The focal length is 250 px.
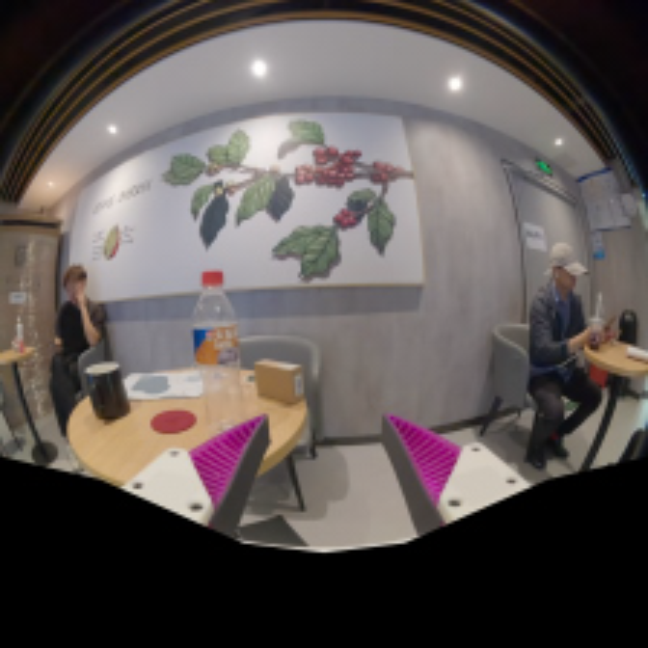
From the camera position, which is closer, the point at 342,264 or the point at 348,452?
the point at 342,264

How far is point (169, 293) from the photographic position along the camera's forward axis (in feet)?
4.498

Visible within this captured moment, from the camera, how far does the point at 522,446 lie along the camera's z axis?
1.145 m

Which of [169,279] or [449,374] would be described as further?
[449,374]

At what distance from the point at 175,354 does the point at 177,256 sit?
0.657 m

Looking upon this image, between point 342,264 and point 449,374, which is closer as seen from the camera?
point 342,264

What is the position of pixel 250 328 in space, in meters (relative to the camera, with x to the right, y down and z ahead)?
(-0.427, 0.030, 1.421)

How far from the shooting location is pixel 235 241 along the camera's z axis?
133.6 cm

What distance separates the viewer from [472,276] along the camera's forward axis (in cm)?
145.2

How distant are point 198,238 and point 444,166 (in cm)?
168.6

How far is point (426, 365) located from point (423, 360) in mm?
47

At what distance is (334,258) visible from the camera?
4.476 feet

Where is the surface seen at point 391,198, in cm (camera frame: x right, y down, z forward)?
(39.9, -73.6, 132.8)

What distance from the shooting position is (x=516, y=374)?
109.8cm

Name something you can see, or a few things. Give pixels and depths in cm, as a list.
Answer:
- table [131, 441]: 27.1 cm

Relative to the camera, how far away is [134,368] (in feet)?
4.990

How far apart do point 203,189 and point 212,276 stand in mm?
1395

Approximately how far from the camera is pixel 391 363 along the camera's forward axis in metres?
1.488
